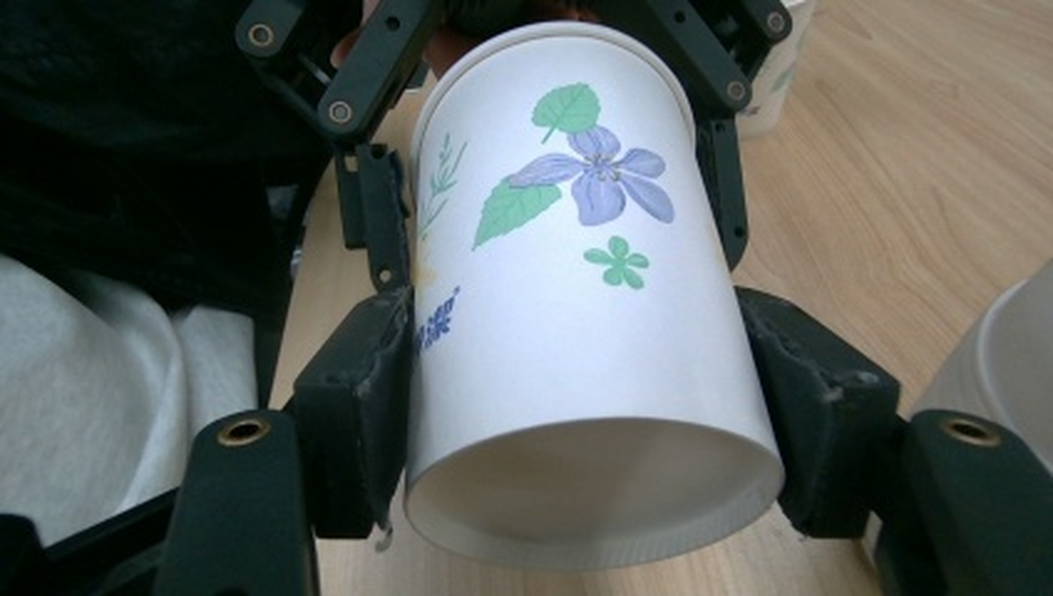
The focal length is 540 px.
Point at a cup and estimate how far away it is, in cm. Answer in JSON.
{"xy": [572, 309], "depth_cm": 7.2}
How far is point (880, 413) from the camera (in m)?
0.068
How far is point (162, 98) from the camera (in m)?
0.259
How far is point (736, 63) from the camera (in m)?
0.144
